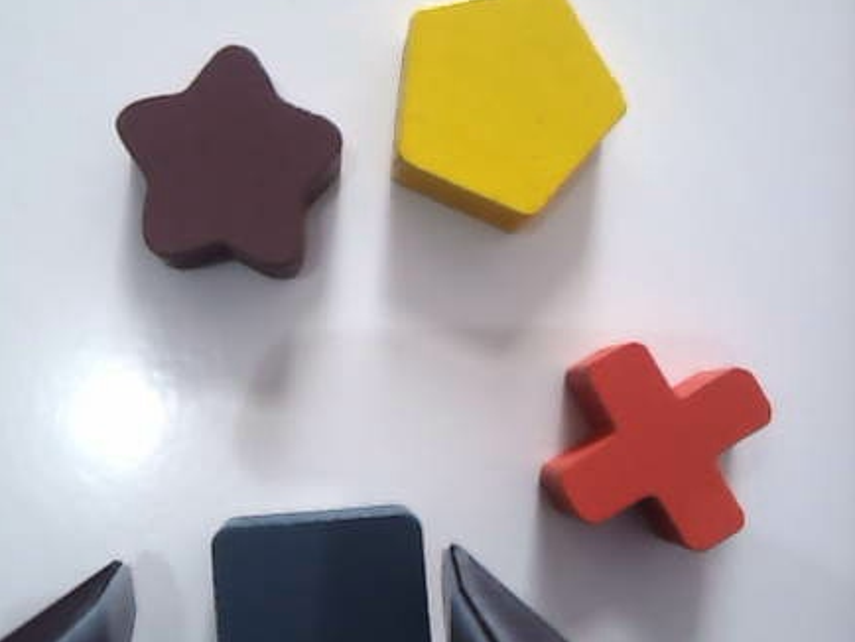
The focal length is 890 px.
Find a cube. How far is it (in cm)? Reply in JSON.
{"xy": [326, 619], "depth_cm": 13.4}
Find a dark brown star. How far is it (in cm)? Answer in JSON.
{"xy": [231, 158], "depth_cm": 14.0}
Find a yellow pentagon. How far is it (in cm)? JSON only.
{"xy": [505, 97], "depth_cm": 14.1}
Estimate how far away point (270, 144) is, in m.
0.140
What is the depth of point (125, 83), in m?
0.152
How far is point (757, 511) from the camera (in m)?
0.154
